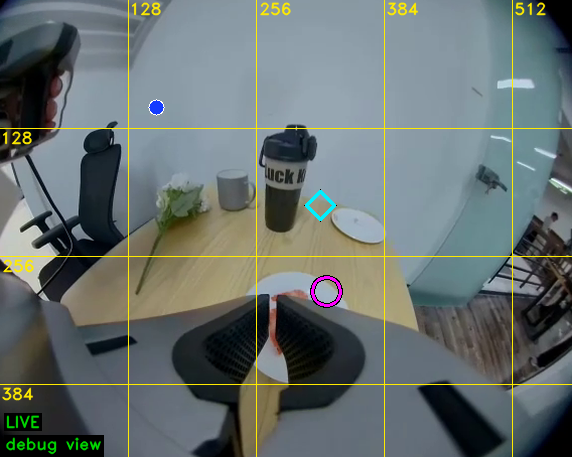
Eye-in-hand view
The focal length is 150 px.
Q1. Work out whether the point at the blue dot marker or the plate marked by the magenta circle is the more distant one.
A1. the point at the blue dot marker

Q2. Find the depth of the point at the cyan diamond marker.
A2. 18.8 inches

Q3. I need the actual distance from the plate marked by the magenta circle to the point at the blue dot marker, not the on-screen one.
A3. 56.9 inches

